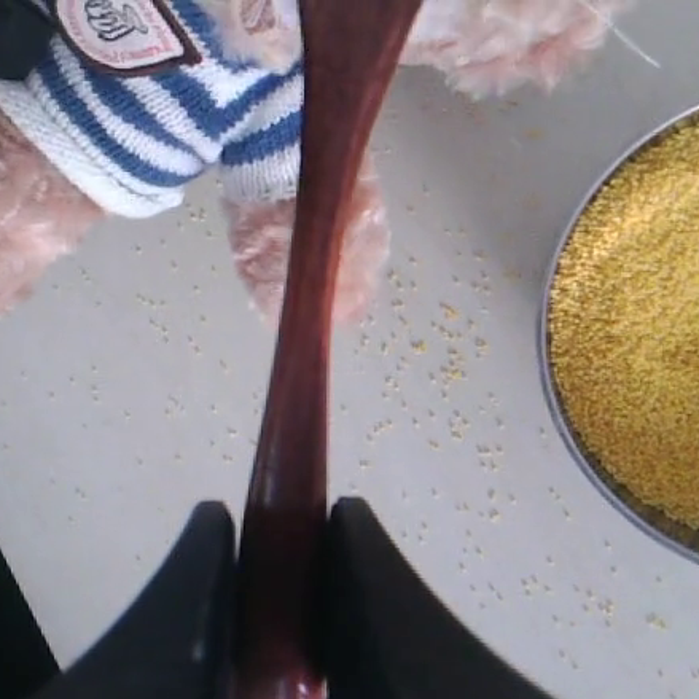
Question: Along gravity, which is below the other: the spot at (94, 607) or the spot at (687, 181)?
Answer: The spot at (94, 607).

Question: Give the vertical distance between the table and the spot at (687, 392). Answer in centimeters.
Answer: 4.3 centimetres.

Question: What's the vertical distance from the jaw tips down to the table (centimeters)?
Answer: 19.1 centimetres.

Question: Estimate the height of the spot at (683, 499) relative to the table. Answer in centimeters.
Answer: 4.4 centimetres.

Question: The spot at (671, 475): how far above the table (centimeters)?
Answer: 4.5 centimetres.

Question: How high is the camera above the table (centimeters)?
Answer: 30.7 centimetres.

